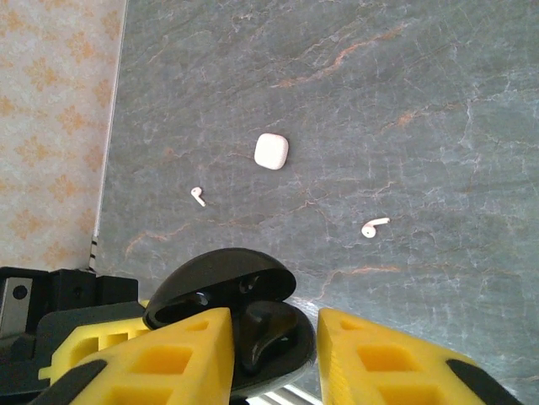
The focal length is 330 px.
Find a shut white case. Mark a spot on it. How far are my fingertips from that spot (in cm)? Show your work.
Where the fingertips would meet: pixel (274, 323), depth ≈ 9.3 cm
Shut white case: pixel (271, 150), depth ≈ 43.1 cm
Ahead = object depth - fingertip depth = 43.1 - 9.3 = 33.8 cm
Right of the fingertips ≈ -0.2 cm
Down from the fingertips ≈ -9.9 cm
Distance = sqrt(ahead^2 + right^2 + down^2) = sqrt(33.8^2 + (-0.2)^2 + (-9.9)^2) = 35.2 cm
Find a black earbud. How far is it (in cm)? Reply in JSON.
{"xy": [271, 331], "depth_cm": 9.3}
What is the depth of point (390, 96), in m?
0.374
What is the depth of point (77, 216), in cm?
71.6
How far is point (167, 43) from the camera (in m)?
0.564
